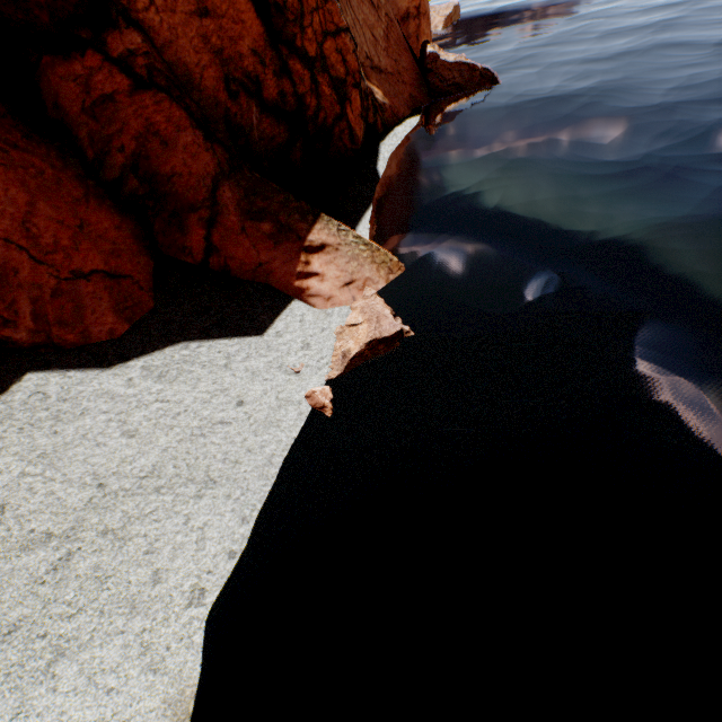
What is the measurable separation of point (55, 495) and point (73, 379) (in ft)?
8.60

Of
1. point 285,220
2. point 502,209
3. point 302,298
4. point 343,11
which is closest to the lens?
point 302,298

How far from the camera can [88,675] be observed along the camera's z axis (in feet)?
18.1

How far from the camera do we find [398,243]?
1333 cm

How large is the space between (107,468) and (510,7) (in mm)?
70878

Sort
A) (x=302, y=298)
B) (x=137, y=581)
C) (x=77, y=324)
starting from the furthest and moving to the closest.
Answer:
1. (x=302, y=298)
2. (x=77, y=324)
3. (x=137, y=581)

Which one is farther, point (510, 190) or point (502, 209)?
point (510, 190)

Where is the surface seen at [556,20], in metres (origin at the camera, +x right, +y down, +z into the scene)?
(20.47, -35.57, 37.75)

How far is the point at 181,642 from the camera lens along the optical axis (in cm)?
593

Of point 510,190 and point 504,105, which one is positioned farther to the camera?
point 504,105

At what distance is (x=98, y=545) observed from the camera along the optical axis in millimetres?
6551

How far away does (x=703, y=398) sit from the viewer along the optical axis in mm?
7461

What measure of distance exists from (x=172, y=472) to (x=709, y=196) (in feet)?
59.8

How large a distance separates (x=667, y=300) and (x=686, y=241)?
3057 mm

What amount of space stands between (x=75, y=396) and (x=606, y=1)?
62918mm

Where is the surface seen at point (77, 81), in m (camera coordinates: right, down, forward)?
(-8.14, -8.01, 10.36)

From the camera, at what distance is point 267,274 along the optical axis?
11156 millimetres

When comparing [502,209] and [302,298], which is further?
[502,209]

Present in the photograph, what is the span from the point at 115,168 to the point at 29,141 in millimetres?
2065

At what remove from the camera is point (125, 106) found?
1062 centimetres

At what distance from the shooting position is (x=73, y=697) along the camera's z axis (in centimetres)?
533

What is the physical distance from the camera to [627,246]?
1109 centimetres

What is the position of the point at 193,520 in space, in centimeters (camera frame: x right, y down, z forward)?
(-328, 312, 706)
